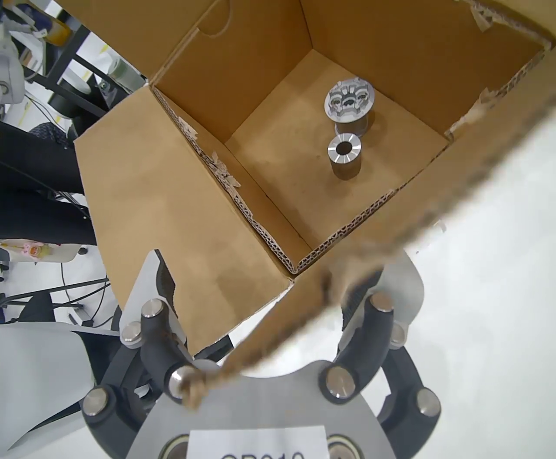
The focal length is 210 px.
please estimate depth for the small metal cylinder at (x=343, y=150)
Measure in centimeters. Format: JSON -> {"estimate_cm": 25.1}
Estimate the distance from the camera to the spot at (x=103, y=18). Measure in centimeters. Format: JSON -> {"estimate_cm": 18.4}
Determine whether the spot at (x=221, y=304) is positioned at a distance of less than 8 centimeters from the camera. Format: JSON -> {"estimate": false}
